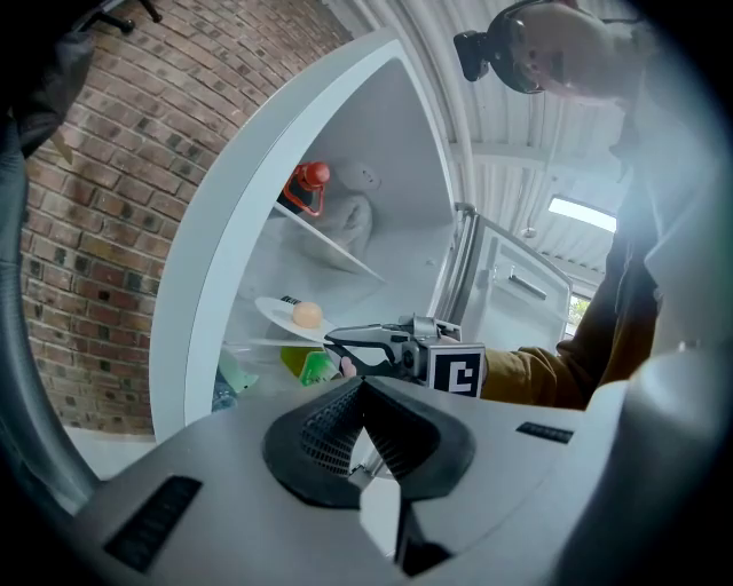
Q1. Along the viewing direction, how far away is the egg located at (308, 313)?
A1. About 0.256 m from the camera.

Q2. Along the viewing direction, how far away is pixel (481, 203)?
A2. About 1.772 m from the camera.

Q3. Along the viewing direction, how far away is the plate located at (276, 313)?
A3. About 0.245 m from the camera.

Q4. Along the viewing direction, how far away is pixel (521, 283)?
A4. About 0.335 m from the camera.

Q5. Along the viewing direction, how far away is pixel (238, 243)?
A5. About 0.077 m from the camera.

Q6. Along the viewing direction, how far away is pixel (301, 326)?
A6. About 0.251 m from the camera.

